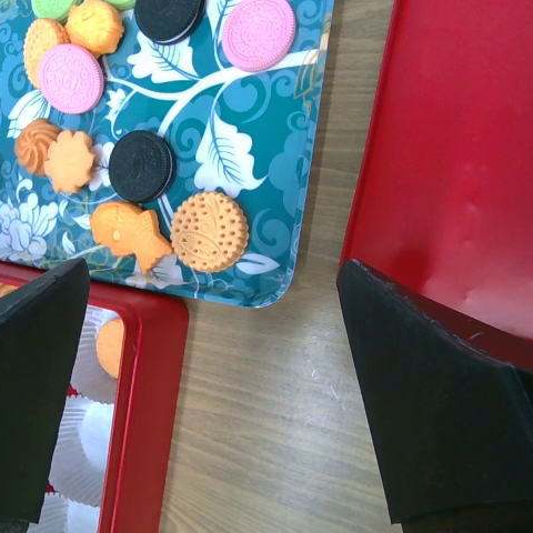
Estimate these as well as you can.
fingertips—the red tray @ [455, 215] distance (mm)? Leave out the unit.

147

Relative to my fingertips, how far to the side is the pink cookie @ [261, 27] (mm)? Leave out the unit. Use signs: + is right.

31

Is the round orange cookie @ [110, 338] less than 300 mm from where the fingers end? Reply YES or NO.

YES

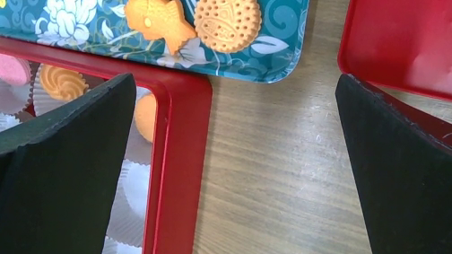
fingertips—the round orange cookie @ [228, 14] distance (mm)? Leave out the unit.

107

Relative to my fingertips, how far to the side is the red box @ [182, 94] (mm)? Leave out the unit. Use signs: + is right.

-32

Is the pink cookie @ [13, 70] less than 460 mm from where the fingers end? Reply YES or NO.

YES

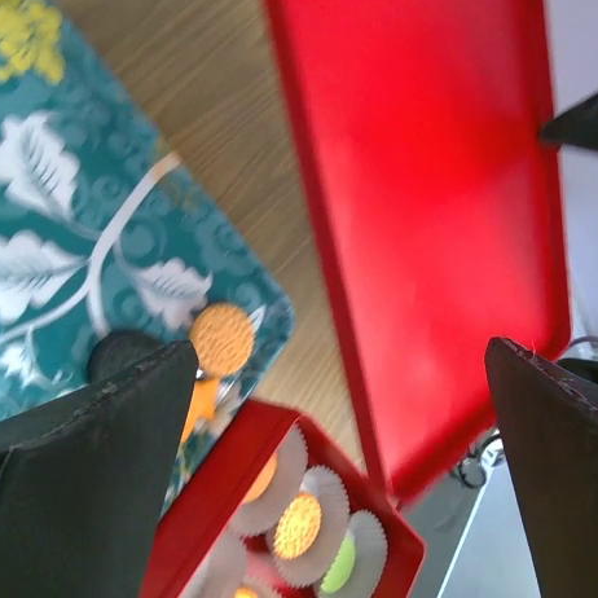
fingertips—the lid @ [416, 79] distance (mm)? Leave out the unit.

140

Relative to my fingertips, how far to the side is the teal flowered tray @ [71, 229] (mm)? Leave out the unit. Use signs: + is right.

-149

